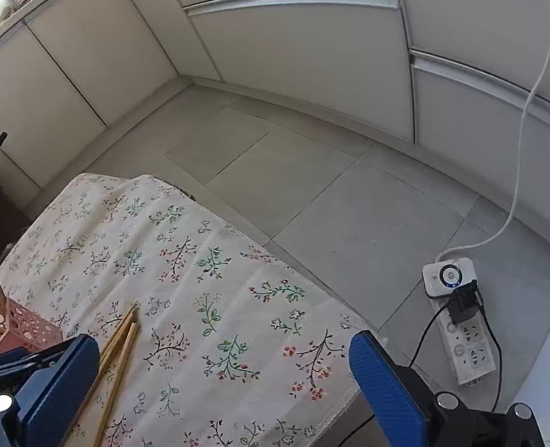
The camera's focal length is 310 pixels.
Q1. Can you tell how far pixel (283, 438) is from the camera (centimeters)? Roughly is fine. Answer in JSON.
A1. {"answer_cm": 21}

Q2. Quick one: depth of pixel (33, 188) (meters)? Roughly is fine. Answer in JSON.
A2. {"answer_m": 1.04}

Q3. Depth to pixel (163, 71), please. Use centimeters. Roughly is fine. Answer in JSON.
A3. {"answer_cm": 123}

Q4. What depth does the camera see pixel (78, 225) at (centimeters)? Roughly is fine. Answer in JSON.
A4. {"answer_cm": 46}

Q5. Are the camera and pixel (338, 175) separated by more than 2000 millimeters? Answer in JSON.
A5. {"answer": false}

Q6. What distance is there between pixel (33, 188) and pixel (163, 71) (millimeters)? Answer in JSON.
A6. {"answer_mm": 780}

